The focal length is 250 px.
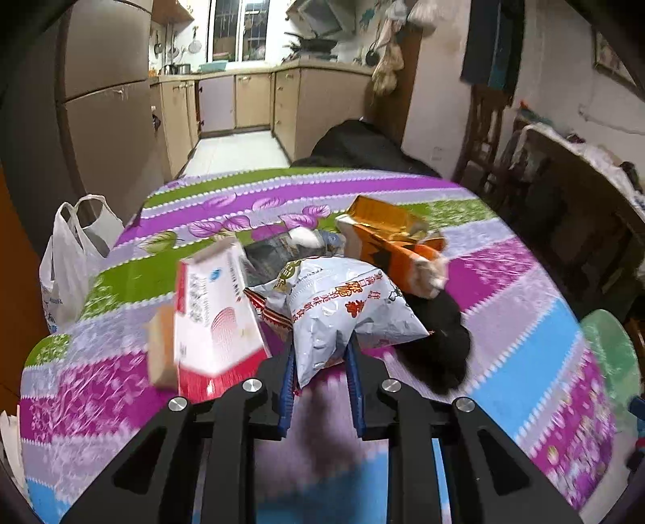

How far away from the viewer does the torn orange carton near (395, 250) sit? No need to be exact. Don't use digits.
One hundred fifty-six millimetres.
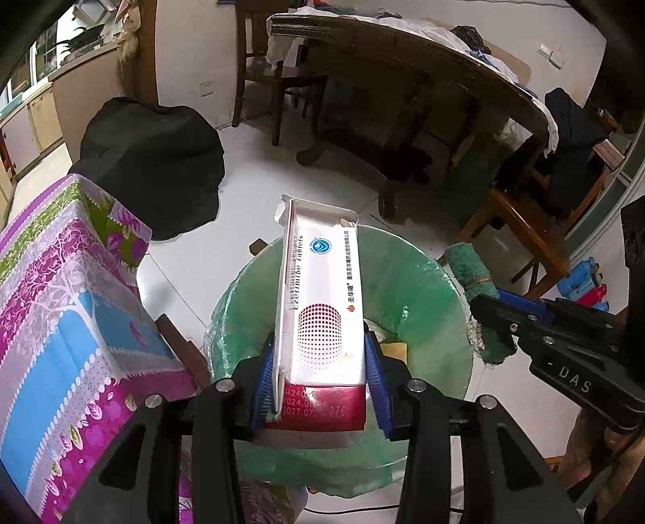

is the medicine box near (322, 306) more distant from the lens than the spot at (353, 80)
No.
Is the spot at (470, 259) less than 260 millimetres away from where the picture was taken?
Yes.
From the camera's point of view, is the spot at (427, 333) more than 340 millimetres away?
No.
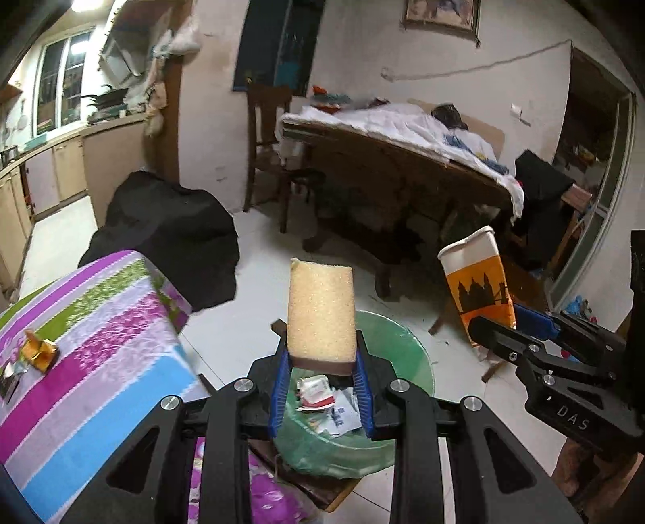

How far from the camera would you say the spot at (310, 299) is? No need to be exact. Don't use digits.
One hundred twelve millimetres.
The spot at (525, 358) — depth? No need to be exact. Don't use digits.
Eighty-eight millimetres.
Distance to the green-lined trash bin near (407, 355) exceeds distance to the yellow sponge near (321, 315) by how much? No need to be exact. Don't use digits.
Two hundred seventy-eight millimetres.
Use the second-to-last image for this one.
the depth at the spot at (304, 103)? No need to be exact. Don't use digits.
One thousand five hundred seventy-three millimetres.
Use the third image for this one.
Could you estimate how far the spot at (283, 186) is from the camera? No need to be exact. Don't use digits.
One thousand four hundred millimetres.
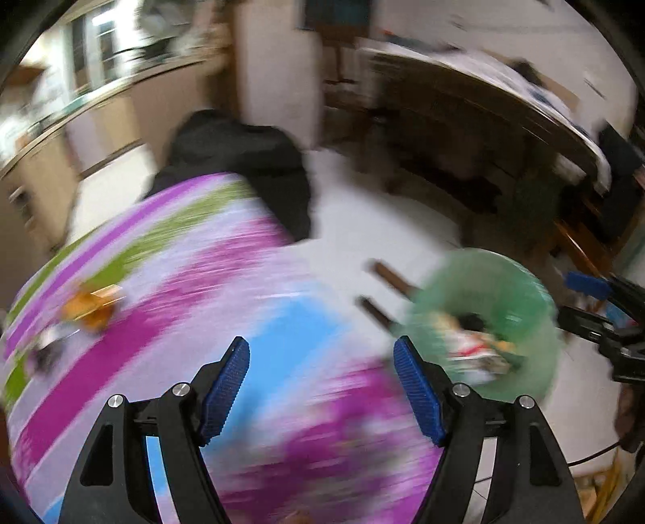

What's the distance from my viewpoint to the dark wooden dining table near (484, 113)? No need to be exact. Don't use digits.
Five hundred thirty-seven millimetres.
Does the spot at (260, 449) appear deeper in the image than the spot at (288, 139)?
No.
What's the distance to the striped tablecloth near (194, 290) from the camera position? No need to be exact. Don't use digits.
Two hundred thirty-five millimetres.
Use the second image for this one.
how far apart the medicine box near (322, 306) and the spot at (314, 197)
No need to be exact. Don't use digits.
Nine hundred sixty-four millimetres.
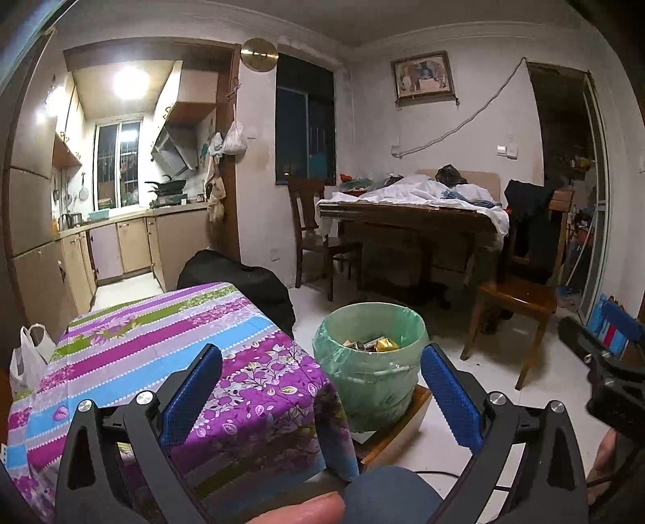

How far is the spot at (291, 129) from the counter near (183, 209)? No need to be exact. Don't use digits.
One thousand one hundred twenty-eight millimetres.
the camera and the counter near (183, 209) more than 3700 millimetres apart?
No.
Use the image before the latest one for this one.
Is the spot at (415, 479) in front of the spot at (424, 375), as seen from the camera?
No.
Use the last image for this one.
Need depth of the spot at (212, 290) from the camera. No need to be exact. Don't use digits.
Six hundred eighty-three millimetres.
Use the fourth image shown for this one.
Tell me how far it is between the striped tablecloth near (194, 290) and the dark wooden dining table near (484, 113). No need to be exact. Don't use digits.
Eight hundred ninety-four millimetres.
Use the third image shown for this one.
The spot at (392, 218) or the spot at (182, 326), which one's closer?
The spot at (182, 326).
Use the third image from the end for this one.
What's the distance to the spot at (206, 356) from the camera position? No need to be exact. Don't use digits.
Eight hundred three millimetres.
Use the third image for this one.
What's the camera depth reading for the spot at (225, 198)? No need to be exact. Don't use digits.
One thousand five hundred seventy millimetres.
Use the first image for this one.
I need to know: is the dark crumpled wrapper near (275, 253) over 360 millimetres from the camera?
No.
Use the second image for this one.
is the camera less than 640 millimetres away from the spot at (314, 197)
No.
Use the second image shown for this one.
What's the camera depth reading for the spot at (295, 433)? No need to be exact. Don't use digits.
Eighty-nine millimetres.
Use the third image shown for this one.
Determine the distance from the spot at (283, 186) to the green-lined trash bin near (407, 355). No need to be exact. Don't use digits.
One thousand two hundred seventy millimetres.
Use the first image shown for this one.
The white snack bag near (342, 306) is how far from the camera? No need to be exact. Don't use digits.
One hundred five millimetres.
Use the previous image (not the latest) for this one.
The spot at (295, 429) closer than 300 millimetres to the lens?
Yes.
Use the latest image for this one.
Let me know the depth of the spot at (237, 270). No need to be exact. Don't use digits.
One thousand six hundred eleven millimetres.
